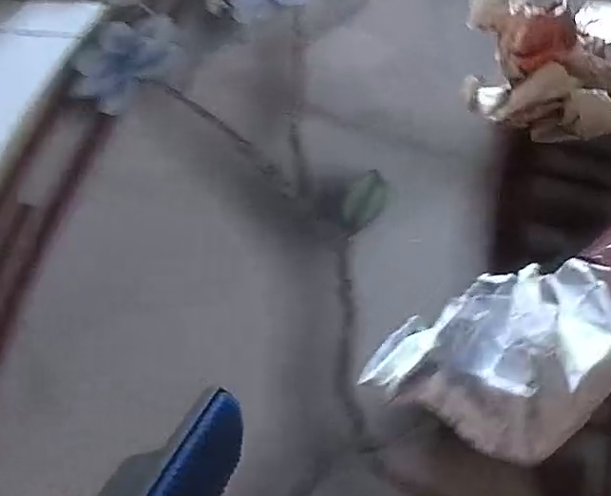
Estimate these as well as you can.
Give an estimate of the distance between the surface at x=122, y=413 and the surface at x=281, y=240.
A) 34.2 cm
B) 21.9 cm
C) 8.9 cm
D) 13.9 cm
C

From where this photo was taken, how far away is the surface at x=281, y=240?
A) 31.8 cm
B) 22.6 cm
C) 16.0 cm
B

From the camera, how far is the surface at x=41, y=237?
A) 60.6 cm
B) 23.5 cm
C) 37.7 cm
B

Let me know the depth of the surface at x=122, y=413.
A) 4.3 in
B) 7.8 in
B

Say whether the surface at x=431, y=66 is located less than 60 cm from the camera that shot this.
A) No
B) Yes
B

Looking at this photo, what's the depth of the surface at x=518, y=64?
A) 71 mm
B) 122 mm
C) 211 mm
C

